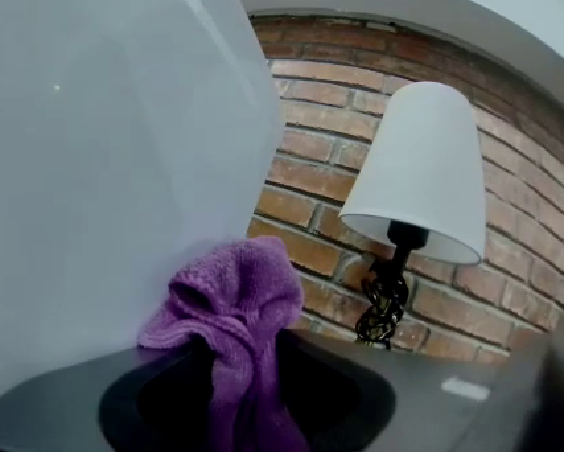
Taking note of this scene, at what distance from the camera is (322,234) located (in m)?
0.33

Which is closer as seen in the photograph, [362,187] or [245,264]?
[245,264]

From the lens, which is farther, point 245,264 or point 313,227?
point 313,227

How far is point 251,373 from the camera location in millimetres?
80

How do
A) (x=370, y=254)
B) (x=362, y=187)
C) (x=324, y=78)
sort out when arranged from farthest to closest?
(x=324, y=78) → (x=370, y=254) → (x=362, y=187)

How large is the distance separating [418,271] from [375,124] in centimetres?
25.2

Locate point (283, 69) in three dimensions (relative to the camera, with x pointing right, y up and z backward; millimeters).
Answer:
(16, 338, -375)

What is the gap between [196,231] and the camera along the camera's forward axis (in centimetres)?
8.1

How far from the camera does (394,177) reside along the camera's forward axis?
172mm

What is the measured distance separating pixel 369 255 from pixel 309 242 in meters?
0.10

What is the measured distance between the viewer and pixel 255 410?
7.6cm

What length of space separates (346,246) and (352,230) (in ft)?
0.09

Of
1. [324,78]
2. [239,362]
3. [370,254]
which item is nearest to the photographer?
[239,362]

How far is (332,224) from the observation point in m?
0.32

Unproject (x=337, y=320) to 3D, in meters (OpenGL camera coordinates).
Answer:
(0.093, -0.150, -0.305)

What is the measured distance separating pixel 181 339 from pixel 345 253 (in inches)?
11.23

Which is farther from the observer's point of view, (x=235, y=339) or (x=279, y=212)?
(x=279, y=212)

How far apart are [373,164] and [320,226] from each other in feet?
0.48

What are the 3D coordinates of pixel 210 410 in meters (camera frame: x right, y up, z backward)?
(-0.030, -0.089, -0.070)

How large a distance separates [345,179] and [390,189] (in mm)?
166

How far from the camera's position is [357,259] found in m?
0.31

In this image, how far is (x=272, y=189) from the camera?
13.71 inches

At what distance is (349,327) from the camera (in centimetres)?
30.0
